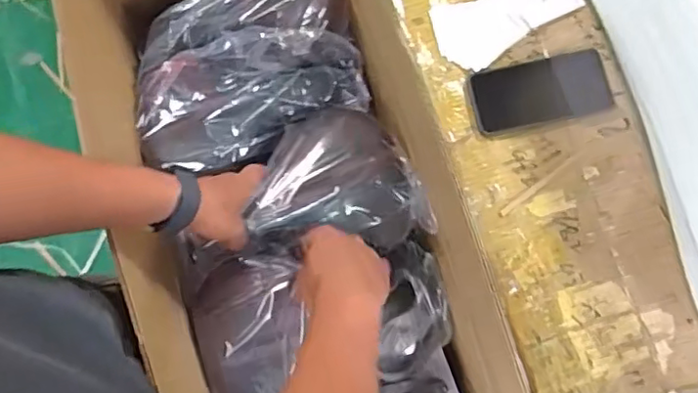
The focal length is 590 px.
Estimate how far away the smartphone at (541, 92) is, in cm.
71.6
